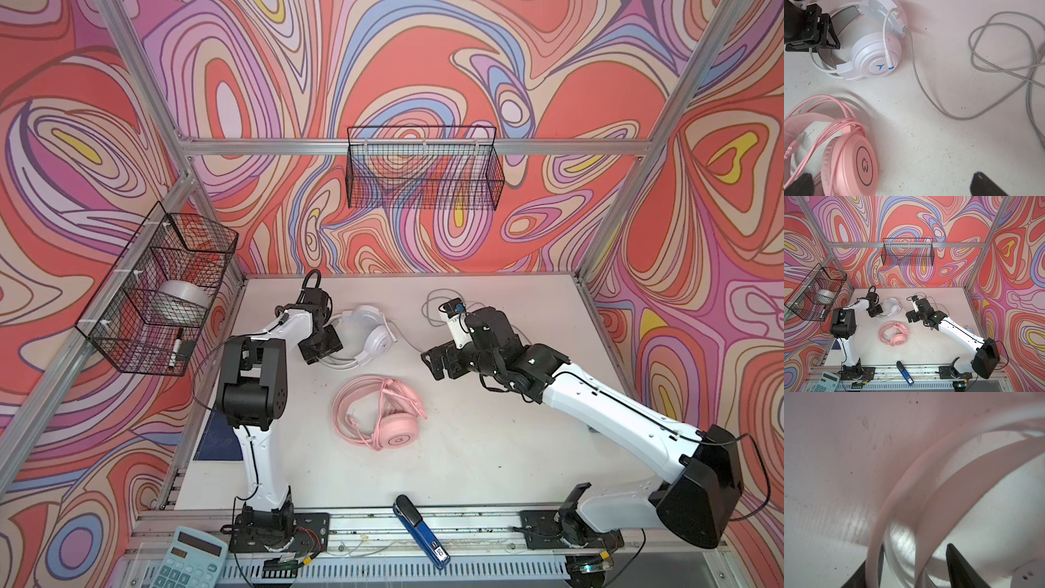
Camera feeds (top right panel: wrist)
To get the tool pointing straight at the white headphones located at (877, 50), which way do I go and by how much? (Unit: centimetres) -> Left by 2.1 cm and up by 1.4 cm.
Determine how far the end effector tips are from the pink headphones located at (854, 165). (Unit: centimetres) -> 14.2 cm.
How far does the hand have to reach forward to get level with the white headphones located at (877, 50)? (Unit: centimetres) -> 21.3 cm.
